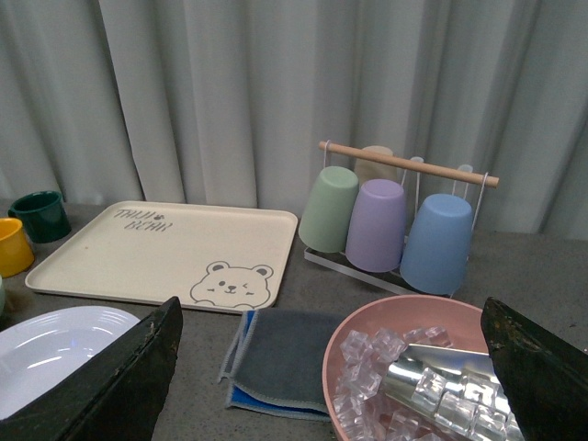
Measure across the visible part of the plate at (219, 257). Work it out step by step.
Actual size ≈ 38.7 cm
Opposite edges: (66, 242), (285, 265)
Apparent size = sqrt((285 - 66)^2 + (265 - 242)^2) = 220 px
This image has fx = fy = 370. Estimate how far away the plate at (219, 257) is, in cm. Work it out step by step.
Depth = focal length * actual size / apparent size = 370 * 38.7 / 220 = 65.1 cm
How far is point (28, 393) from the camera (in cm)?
39.1
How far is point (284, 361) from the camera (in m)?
0.41
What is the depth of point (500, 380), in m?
0.09
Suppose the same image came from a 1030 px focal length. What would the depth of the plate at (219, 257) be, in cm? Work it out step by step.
Depth = focal length * actual size / apparent size = 1030 * 38.7 / 220 = 181.2 cm
